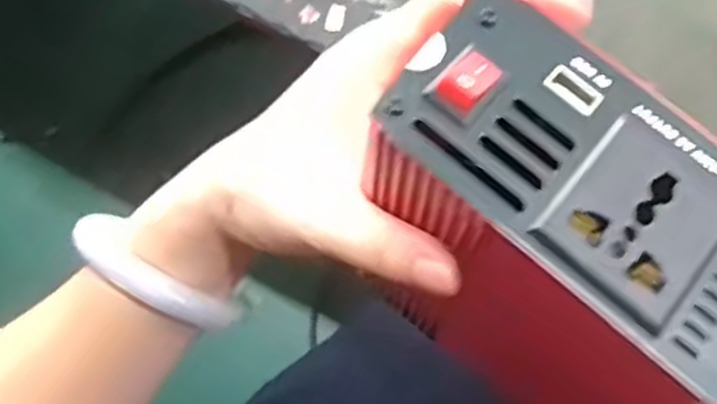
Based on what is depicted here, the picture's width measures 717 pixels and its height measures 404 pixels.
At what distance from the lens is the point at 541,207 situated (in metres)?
0.21

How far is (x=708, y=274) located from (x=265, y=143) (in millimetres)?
164

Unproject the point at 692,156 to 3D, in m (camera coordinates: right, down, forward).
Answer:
(0.089, -0.011, 0.214)

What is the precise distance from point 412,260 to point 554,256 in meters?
0.06

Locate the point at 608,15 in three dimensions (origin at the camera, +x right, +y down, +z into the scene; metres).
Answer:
(0.137, -0.102, 0.440)

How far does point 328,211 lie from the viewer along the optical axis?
28.1cm

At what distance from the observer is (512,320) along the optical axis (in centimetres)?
55.5

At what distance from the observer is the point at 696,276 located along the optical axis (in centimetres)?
20.4

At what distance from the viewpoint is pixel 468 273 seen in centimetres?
55.4

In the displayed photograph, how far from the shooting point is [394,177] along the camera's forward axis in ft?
0.85

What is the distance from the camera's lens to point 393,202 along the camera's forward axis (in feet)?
0.86

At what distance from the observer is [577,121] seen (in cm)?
21.7

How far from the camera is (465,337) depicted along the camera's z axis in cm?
55.9

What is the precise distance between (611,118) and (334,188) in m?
0.10

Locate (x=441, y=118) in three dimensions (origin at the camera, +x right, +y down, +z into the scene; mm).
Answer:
(22, -22, 218)
